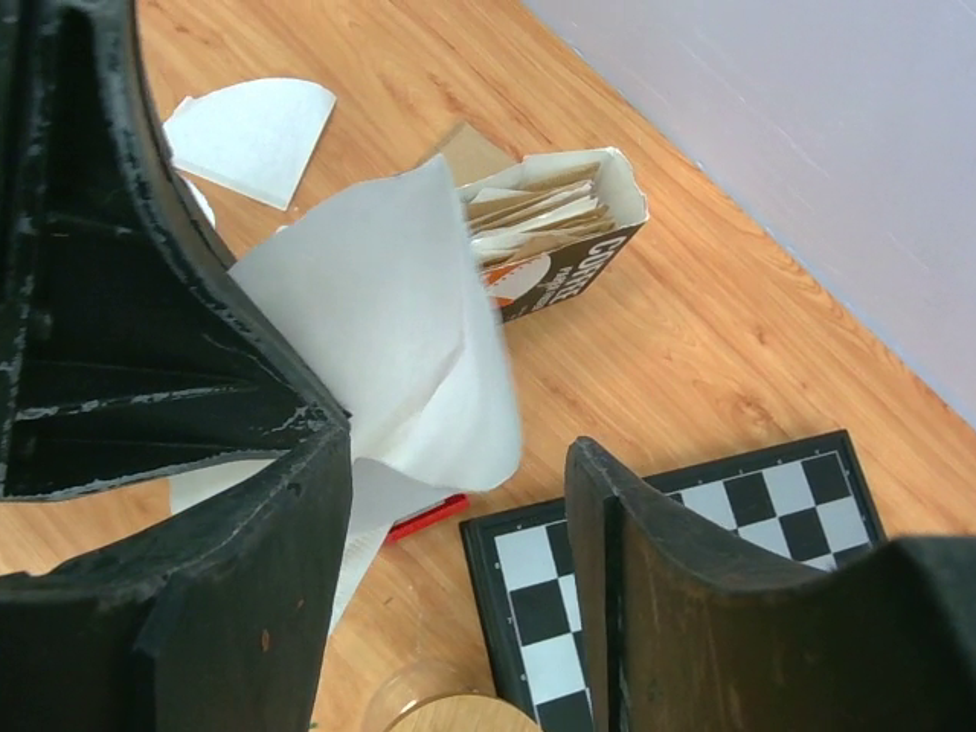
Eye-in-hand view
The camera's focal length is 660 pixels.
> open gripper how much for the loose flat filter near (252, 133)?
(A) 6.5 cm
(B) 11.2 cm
(B) 11.2 cm
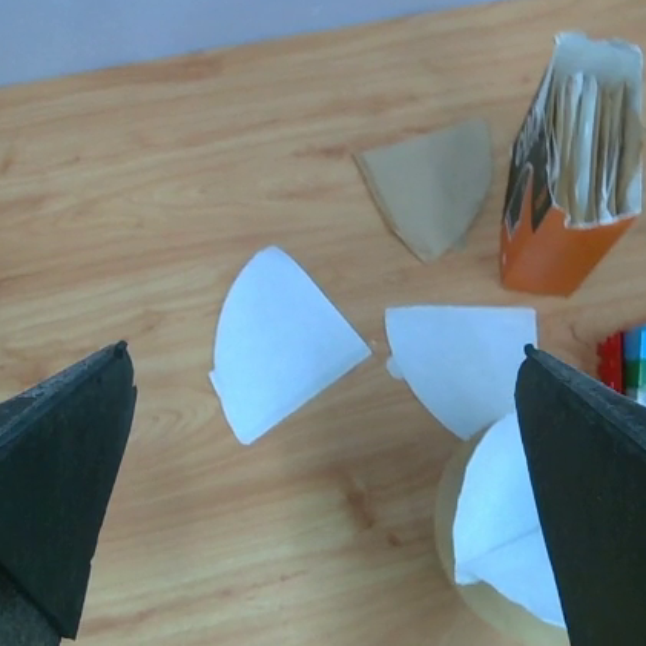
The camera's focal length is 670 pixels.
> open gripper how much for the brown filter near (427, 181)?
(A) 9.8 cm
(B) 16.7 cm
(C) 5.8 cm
(A) 9.8 cm
